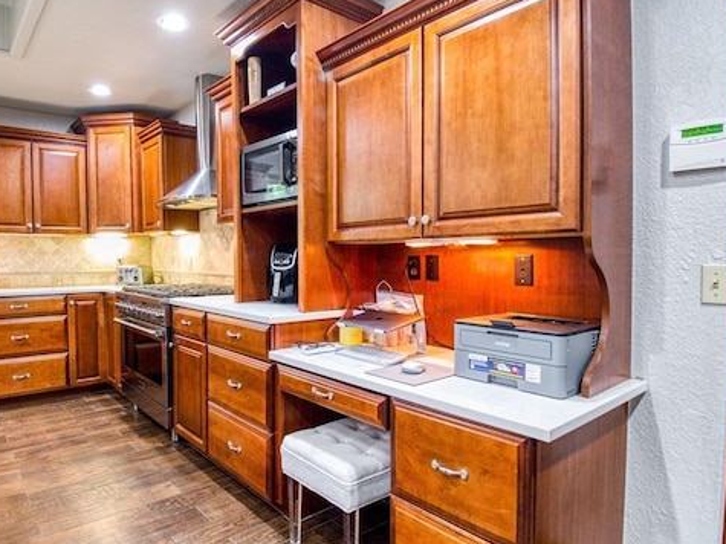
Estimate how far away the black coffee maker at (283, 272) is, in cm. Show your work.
Edges: (283, 242), (282, 302)
Physical size ≈ 33.8 cm
Size in pixels = √((283 - 282)² + (302 - 242)²) = 60 px
Focal length ≈ 480 px
Distance from the camera = focal length · physical size / size in pixels = 480 · 33.8 / 60 = 270.4 cm
